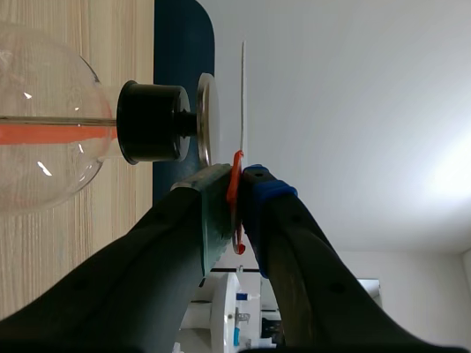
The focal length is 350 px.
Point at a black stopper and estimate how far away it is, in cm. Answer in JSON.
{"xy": [156, 124], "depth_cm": 14.8}
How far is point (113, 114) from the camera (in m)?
0.148
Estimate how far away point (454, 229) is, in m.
2.137
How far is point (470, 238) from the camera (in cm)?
224.8
